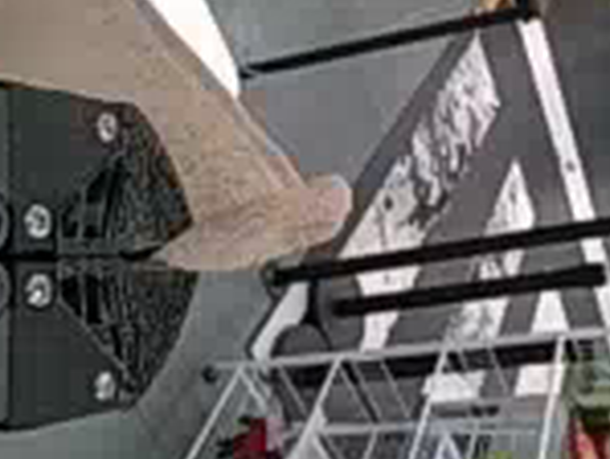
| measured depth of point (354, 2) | 3.36 m. |
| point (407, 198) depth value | 3.48 m. |
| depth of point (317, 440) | 2.47 m. |
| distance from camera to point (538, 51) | 5.55 m. |
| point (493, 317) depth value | 4.29 m. |
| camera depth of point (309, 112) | 2.96 m. |
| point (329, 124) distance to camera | 3.06 m. |
